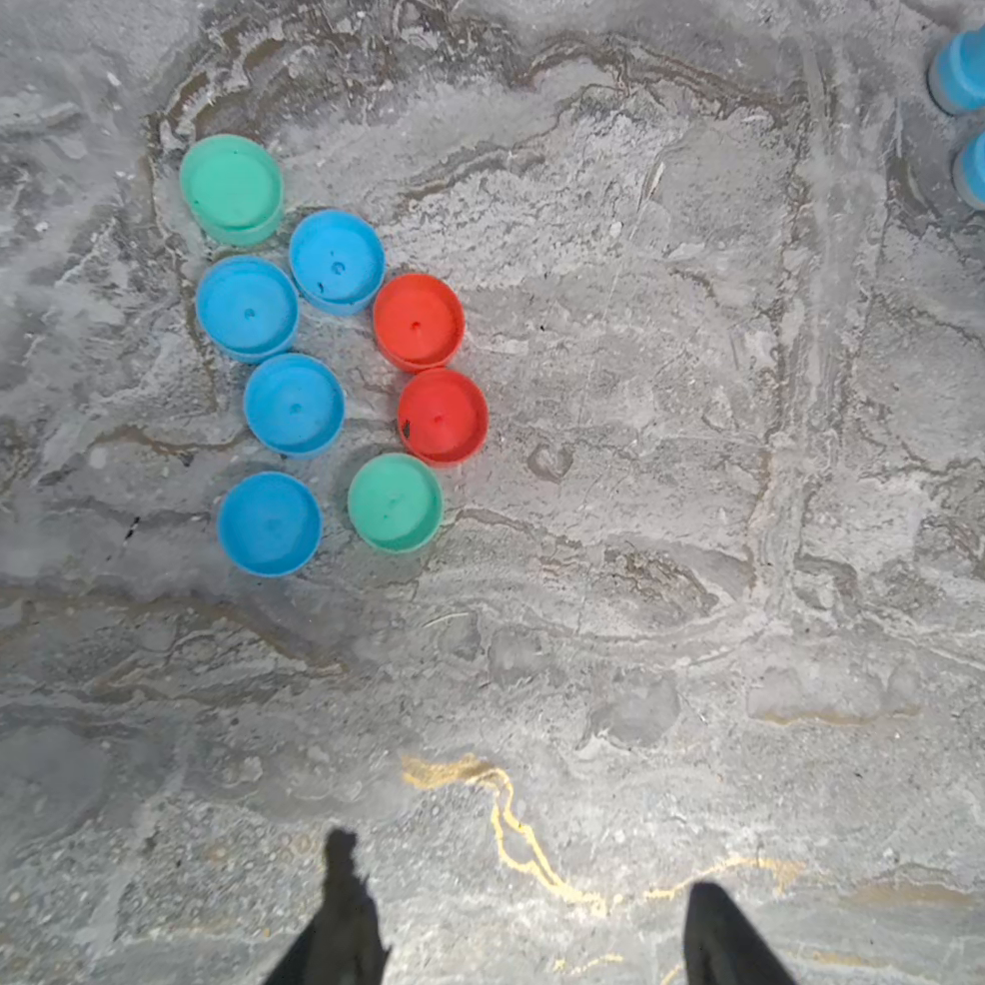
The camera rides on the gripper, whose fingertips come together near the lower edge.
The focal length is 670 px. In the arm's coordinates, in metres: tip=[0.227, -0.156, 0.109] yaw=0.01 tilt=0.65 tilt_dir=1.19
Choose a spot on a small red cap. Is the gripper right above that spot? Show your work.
Small red cap: at (442, 405)
Spot straight below the gripper: (433, 778)
Offset right in the picture ~ 0.000 m
Offset up in the picture ~ 0.100 m
Picture right, in the arm's axes = (cos(yaw), sin(yaw)) = (cos(0.01), sin(0.01)) = (1.000, 0.010)
Picture up, in the arm's axes = (-sin(yaw), cos(yaw)) = (-0.010, 1.000)
Move = offset right * picture right + offset up * picture up = 0.000 * (1.000, 0.010) + 0.100 * (-0.010, 1.000) = (-0.001, 0.100) m
New position = tip + move = (0.227, -0.156) + (-0.001, 0.100) = (0.226, -0.056) m
Distance to move = sqrt((-0.001)**2 + 0.100**2) = 0.100 m
Lined up (within 0.02 m)? 0.100 >= 0.02, so no
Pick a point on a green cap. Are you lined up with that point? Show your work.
Green cap: at (229, 171)
Spot straight below the gripper: (433, 778)
Offset right in the picture ~ -0.060 m
Offset up in the picture ~ 0.158 m
Picture right, in the arm's axes = (cos(yaw), sin(yaw)) = (cos(0.01), sin(0.01)) = (1.000, 0.010)
Picture up, in the arm's axes = (-sin(yaw), cos(yaw)) = (-0.010, 1.000)
Move = offset right * picture right + offset up * picture up = -0.060 * (1.000, 0.010) + 0.158 * (-0.010, 1.000) = (-0.062, 0.157) m
New position = tip + move = (0.227, -0.156) + (-0.062, 0.157) = (0.165, 0.001) m
Distance to move = sqrt((-0.062)**2 + 0.157**2) = 0.169 m
Lined up (within 0.02 m)? 0.169 >= 0.02, so no
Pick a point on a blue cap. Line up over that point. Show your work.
Blue cap: at (249, 305)
Spot straight below the gripper: (433, 778)
Offset right in the picture ~ -0.054 m
Offset up in the picture ~ 0.123 m
Picture right, in the arm's axes = (cos(yaw), sin(yaw)) = (cos(0.01), sin(0.01)) = (1.000, 0.010)
Picture up, in the arm's axes = (-sin(yaw), cos(yaw)) = (-0.010, 1.000)
Move = offset right * picture right + offset up * picture up = -0.054 * (1.000, 0.010) + 0.123 * (-0.010, 1.000) = (-0.055, 0.122) m
New position = tip + move = (0.227, -0.156) + (-0.055, 0.122) = (0.172, -0.034) m
Distance to move = sqrt((-0.055)**2 + 0.122**2) = 0.134 m
Lined up already (within 0.02 m)? 0.134 >= 0.02, so no
